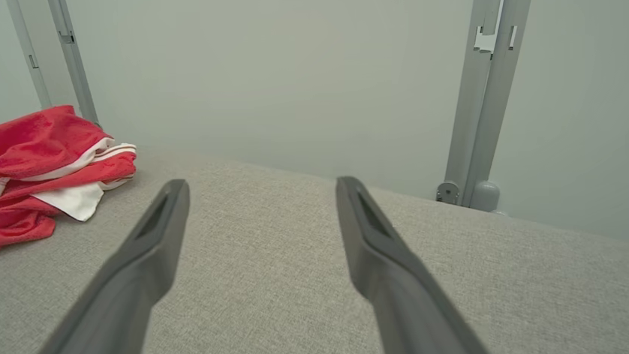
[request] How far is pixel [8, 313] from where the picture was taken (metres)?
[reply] 0.257 m
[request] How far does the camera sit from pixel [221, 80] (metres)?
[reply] 0.794 m
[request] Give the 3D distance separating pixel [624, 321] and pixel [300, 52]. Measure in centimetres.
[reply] 58.4 cm
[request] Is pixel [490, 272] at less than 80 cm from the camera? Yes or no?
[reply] yes
